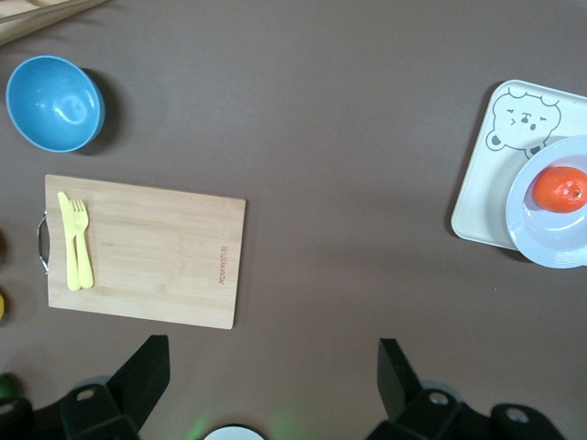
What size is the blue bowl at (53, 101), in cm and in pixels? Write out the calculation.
Actual size ≈ 13.1 cm
Opposite edges: (19, 131), (87, 77)
Apparent size = √((87 − 19)² + (131 − 77)²) = 87 px
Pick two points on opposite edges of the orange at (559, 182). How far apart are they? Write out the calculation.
Actual size ≈ 7.4 cm
Opposite edges: (559, 166), (559, 212)
Apparent size = 212 − 166 = 46 px
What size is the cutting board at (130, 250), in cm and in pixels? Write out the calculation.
Actual size ≈ 32.7 cm
Opposite edges: (49, 240), (238, 264)
Apparent size = √((238 − 49)² + (264 − 240)²) = 191 px
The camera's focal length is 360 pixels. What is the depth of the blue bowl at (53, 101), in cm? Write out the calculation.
Distance = focal length × actual size / apparent size = 360 × 13.1 / 87 = 54.2 cm
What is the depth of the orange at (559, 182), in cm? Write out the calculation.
Distance = focal length × actual size / apparent size = 360 × 7.4 / 46 = 57.9 cm
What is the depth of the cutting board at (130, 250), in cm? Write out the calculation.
Distance = focal length × actual size / apparent size = 360 × 32.7 / 191 = 61.6 cm
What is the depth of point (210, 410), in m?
0.69
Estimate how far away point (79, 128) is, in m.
0.56
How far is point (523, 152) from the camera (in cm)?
59.2
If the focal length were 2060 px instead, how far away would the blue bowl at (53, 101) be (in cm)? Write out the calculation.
Distance = focal length × actual size / apparent size = 2060 × 13.1 / 87 = 310.2 cm
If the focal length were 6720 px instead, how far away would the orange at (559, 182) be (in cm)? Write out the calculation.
Distance = focal length × actual size / apparent size = 6720 × 7.4 / 46 = 1081.0 cm
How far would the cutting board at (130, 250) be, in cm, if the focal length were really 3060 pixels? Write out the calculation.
Distance = focal length × actual size / apparent size = 3060 × 32.7 / 191 = 523.9 cm
